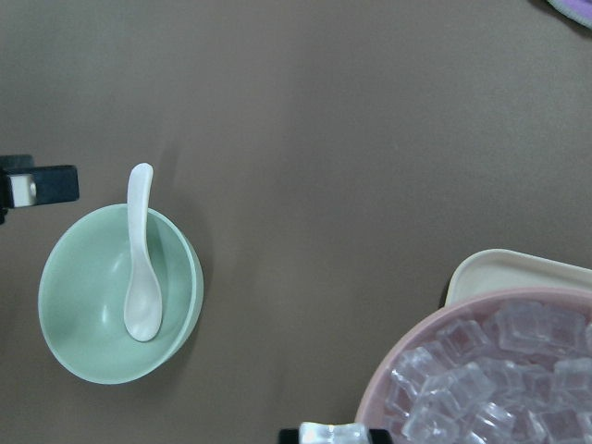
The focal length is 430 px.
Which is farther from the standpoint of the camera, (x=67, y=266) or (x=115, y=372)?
(x=67, y=266)

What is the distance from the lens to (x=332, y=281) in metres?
0.35

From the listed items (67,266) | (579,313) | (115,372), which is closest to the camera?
(579,313)

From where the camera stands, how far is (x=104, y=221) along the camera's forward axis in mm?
349

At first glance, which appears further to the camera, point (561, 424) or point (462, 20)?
point (462, 20)

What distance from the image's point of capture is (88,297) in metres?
0.36

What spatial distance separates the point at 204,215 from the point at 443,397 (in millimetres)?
242

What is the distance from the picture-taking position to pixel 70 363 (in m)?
0.33

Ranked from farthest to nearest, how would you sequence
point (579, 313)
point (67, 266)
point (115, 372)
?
point (67, 266), point (115, 372), point (579, 313)

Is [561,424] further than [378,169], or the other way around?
[378,169]

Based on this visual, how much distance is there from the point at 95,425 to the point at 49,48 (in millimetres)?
392

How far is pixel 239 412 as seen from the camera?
342 mm

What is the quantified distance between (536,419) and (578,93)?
24.6 centimetres

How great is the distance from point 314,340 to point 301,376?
29 mm

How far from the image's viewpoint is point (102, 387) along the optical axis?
0.37 m

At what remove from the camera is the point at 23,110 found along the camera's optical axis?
0.46 m

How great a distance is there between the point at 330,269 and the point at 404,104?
154 mm

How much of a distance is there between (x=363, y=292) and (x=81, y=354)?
0.23m

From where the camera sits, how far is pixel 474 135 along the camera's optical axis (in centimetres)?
34.6

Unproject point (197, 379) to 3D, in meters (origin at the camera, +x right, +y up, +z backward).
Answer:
(-0.083, -0.132, -0.355)

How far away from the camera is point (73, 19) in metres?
0.47

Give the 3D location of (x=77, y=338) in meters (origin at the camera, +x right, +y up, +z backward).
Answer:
(-0.178, -0.095, -0.347)

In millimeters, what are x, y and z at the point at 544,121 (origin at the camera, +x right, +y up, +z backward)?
(194, 78, -336)
